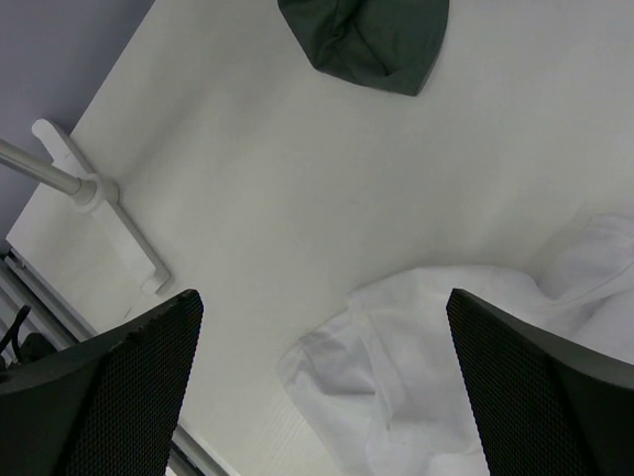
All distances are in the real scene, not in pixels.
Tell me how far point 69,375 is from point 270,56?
20.31 inches

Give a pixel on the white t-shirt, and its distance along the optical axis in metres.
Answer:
[434, 349], 0.356 metres

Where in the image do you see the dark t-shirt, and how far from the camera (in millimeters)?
(368, 23), 474 millimeters

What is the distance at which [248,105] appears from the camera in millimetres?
525

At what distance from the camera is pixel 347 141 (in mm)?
456

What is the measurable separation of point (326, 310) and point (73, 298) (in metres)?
0.351

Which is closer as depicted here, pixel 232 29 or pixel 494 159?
pixel 494 159

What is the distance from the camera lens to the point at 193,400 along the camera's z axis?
445mm

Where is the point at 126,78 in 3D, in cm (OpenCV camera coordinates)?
(-27.8, -23.2, 63.3)

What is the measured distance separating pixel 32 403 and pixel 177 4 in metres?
0.691

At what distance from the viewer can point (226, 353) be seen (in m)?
0.445

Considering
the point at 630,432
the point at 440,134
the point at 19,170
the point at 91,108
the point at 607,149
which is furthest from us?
the point at 91,108

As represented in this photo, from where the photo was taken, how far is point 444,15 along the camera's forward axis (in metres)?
0.446

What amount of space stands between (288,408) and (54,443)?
0.355m

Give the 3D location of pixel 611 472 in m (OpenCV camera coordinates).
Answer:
(0.045, 0.036, 0.064)

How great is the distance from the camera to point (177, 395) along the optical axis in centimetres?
12.7

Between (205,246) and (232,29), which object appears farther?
(232,29)

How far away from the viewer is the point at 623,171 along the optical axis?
34.3 cm

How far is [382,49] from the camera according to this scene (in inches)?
18.17
